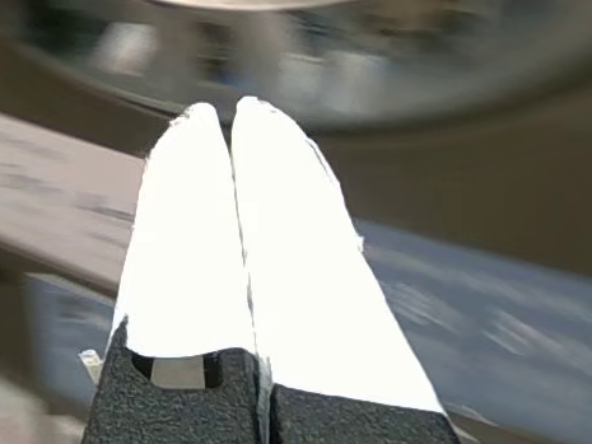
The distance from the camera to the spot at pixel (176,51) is 40.9 centimeters.
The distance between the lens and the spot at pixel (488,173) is 37.0 centimeters.
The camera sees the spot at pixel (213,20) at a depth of 39.4 centimeters.
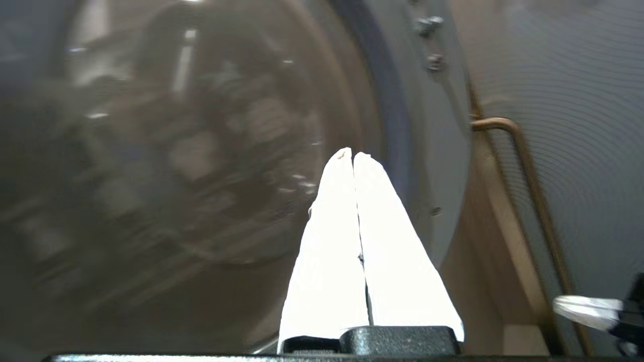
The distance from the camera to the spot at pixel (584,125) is 63.1 centimeters.
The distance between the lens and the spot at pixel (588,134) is 63.2 centimeters.
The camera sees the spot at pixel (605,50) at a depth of 57.8 centimeters.
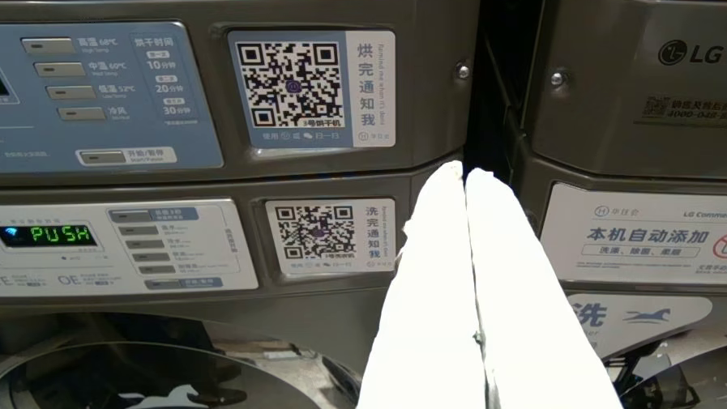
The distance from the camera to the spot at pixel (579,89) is 34.3 centimeters.
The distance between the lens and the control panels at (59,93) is 34.2 centimeters.
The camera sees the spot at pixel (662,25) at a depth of 29.8 centimeters.
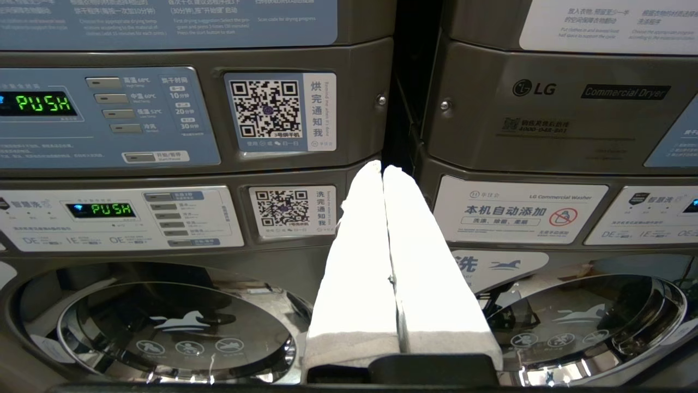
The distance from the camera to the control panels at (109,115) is 32.1 centimeters.
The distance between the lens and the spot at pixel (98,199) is 39.1 centimeters.
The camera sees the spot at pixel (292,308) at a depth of 59.5 centimeters.
